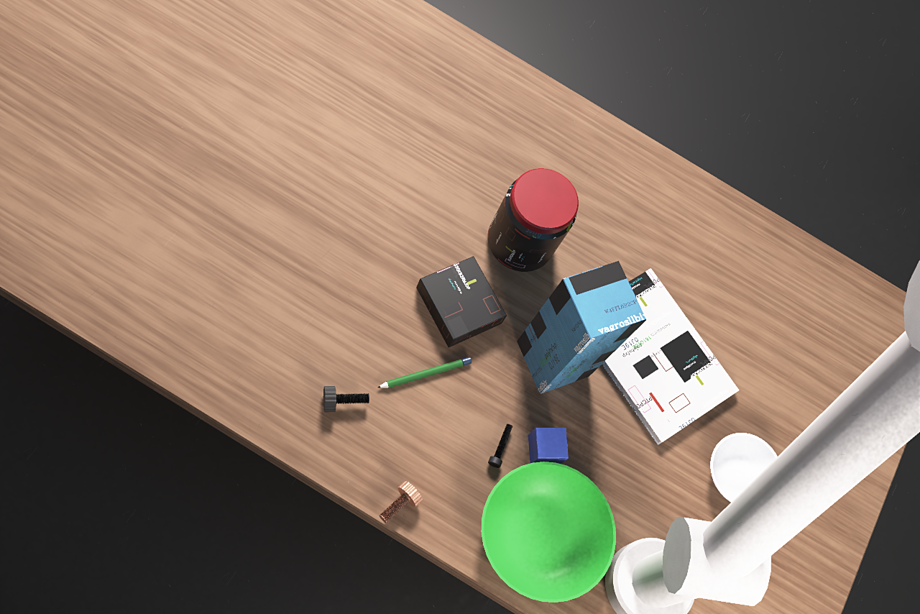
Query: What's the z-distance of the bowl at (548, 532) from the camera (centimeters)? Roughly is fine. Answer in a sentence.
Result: It's about 120 cm away.
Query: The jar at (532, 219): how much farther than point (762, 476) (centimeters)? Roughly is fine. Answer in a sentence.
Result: It's 31 cm farther away.
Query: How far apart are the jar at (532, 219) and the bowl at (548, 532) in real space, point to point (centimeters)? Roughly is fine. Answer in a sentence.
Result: They're about 35 cm apart.
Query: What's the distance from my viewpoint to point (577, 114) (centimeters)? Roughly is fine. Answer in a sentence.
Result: It's roughly 142 cm from the lens.
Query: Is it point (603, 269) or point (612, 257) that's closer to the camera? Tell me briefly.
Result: Should be point (603, 269).
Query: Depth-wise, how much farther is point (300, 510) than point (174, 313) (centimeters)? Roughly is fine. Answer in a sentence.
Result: Depth difference is 55 cm.
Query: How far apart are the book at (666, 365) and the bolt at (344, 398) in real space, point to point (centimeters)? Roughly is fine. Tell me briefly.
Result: Around 39 cm.
